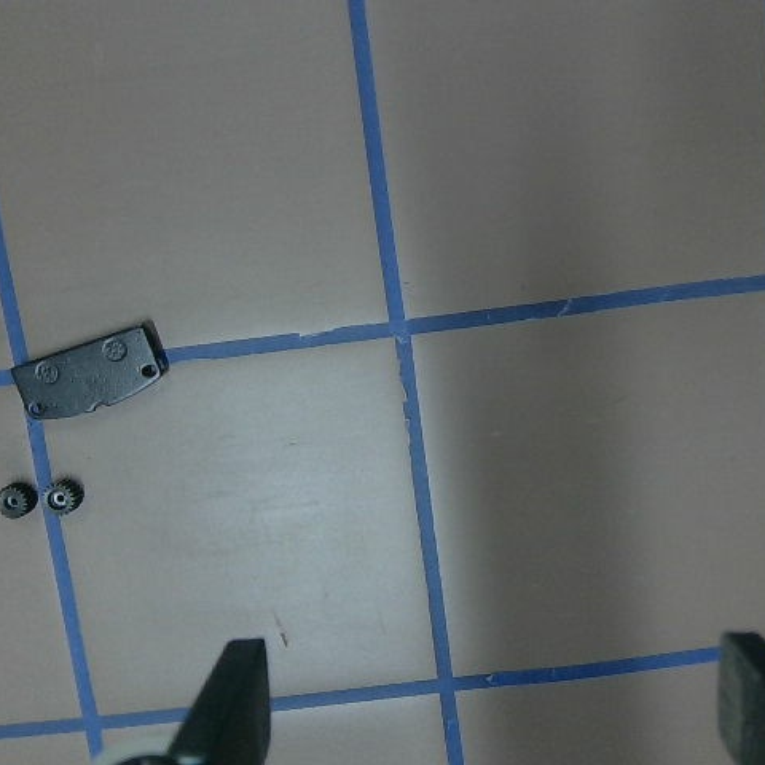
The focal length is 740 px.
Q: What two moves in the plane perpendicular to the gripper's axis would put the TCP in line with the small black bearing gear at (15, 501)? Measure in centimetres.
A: Left 27.7 cm, then down 4.9 cm
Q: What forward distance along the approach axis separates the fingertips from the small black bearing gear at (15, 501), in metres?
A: 0.304 m
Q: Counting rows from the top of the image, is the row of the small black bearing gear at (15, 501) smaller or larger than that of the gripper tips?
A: Smaller
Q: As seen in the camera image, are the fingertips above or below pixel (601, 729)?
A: Above
